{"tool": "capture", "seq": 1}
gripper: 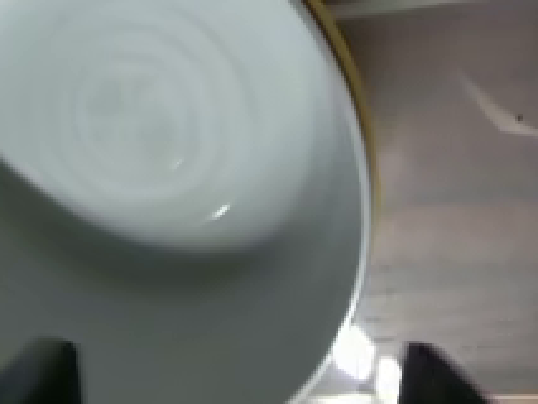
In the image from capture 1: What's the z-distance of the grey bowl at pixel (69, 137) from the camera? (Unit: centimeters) 19.3 cm
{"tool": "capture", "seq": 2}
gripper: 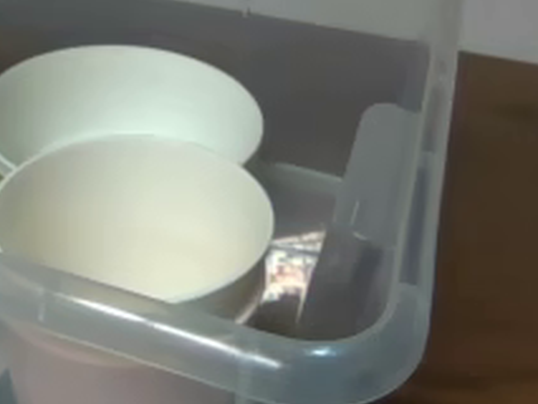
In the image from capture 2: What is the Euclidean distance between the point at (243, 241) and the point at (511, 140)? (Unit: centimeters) 31.9 cm
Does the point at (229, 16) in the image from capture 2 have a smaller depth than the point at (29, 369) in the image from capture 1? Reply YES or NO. NO
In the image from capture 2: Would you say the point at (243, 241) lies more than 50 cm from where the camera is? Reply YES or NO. NO
